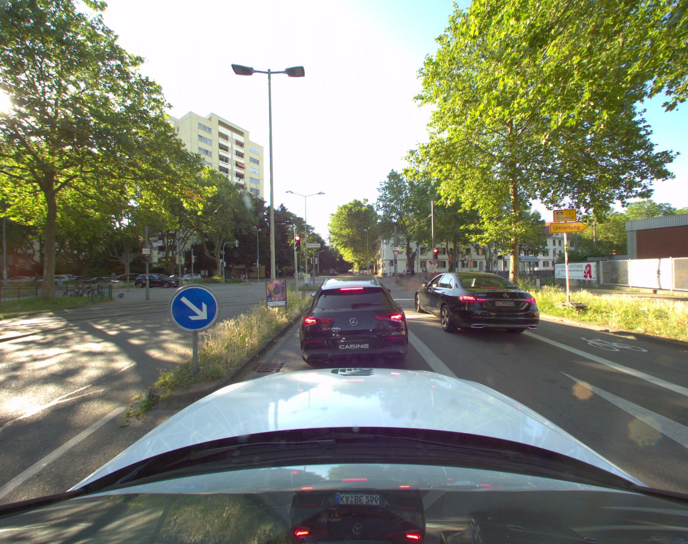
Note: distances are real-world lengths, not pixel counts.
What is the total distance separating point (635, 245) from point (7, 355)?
33.4m

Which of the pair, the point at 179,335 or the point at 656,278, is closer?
the point at 179,335

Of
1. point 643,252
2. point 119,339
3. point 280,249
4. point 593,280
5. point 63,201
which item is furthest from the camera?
point 280,249

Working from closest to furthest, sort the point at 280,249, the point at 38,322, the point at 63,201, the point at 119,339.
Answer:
the point at 119,339, the point at 38,322, the point at 63,201, the point at 280,249

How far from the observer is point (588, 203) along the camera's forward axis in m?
15.7

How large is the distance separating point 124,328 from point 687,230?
107 feet

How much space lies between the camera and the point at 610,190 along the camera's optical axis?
1315 cm

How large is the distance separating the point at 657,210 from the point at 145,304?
122 meters

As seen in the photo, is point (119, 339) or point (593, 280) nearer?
point (119, 339)

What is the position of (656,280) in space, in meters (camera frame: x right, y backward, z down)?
(15.79, -13.20, 0.52)

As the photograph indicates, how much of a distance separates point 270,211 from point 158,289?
2221 centimetres

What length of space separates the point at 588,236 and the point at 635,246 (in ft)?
177

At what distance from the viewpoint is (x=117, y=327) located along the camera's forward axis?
8.11 m

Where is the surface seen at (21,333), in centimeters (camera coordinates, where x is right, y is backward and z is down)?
(-926, -727, 175)

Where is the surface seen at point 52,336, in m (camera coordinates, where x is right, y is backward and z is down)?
(-8.20, -7.13, 1.79)

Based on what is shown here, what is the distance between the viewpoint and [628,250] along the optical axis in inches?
807

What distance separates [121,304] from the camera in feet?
46.9

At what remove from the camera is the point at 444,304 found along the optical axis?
6.36m

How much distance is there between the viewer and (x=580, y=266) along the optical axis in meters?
19.5

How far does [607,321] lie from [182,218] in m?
41.8

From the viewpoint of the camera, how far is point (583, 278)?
19.2 m

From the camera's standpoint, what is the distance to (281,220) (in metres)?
59.5

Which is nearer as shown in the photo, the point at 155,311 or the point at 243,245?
the point at 155,311
